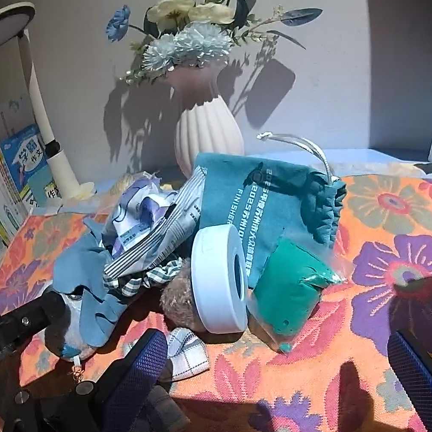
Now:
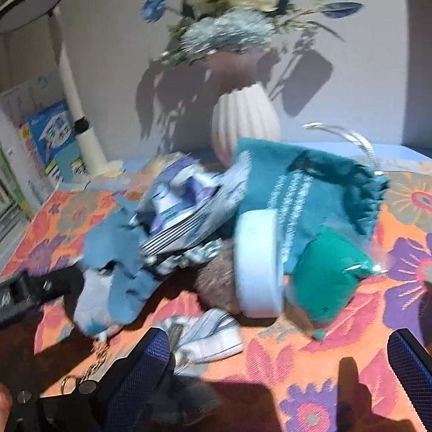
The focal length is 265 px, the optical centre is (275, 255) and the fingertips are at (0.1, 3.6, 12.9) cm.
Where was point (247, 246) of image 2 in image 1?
[203, 263]
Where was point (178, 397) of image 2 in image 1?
[149, 418]
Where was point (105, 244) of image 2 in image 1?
[74, 268]
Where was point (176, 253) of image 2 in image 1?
[138, 275]
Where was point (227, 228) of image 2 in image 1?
[187, 246]
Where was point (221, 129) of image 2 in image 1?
[184, 146]
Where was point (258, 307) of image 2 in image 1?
[220, 324]
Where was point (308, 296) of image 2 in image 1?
[269, 310]
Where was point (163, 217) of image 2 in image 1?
[123, 240]
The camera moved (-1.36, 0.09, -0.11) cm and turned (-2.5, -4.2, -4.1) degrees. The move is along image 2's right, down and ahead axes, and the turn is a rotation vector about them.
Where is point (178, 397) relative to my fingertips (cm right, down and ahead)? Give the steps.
Same point in image 1: (149, 418)
Lens distortion: too large to triangulate
Depth by eye: about 12.2 cm
Right of the camera: about -5.3 cm
Down from the camera: about 7.8 cm
Offset = (right, down, depth) - fingertips = (-5.3, 7.8, 12.2) - (0.1, 3.6, 12.9) = (-5.4, 4.2, -0.7) cm
Between the fingers? no
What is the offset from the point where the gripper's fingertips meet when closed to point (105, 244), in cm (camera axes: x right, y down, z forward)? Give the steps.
Same point in image 1: (74, 268)
Lens distortion: too large to triangulate
Depth by eye: about 16.7 cm
Right of the camera: about -12.6 cm
Down from the camera: about -0.8 cm
Offset = (right, down, depth) - fingertips = (-12.6, -0.8, 16.7) - (0.1, 3.6, 12.9) = (-12.7, -4.4, 3.8) cm
Between the fingers? no
